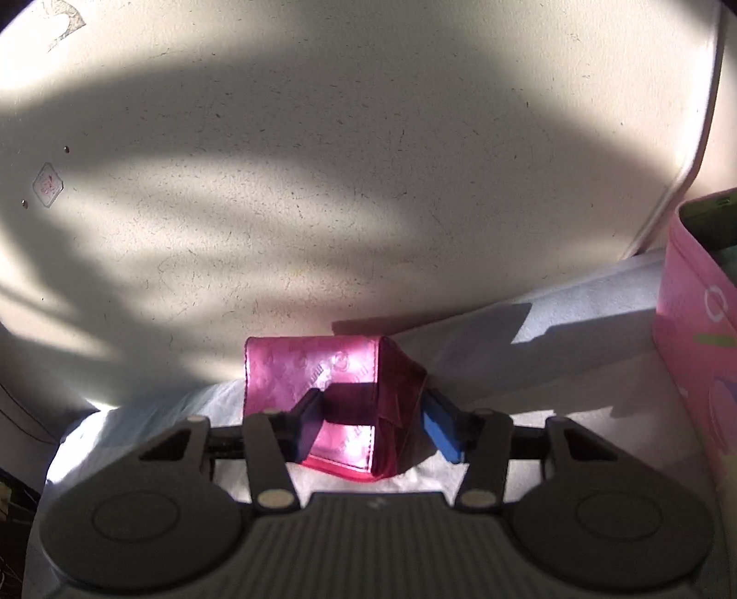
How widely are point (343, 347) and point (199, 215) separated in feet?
0.340

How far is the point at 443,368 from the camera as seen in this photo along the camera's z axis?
179 mm

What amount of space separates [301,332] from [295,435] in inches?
4.78

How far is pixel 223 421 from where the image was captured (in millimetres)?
222

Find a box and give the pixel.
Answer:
[700,332]

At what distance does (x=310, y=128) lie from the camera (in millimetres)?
127

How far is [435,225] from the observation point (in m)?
0.161

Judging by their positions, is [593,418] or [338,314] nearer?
[593,418]

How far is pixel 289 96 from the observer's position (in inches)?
4.58

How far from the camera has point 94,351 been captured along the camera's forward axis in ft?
0.793

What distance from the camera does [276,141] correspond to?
0.430 feet

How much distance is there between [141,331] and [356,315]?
0.559ft

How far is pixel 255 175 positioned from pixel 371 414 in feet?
0.385

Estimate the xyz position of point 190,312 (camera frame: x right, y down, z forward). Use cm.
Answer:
(-12.5, -0.3, 20.5)

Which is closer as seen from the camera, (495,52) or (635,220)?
(495,52)

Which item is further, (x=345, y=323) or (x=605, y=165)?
(x=345, y=323)

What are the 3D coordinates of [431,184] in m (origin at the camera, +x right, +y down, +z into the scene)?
(0.024, -0.060, 0.146)

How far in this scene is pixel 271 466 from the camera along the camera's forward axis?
0.068 m
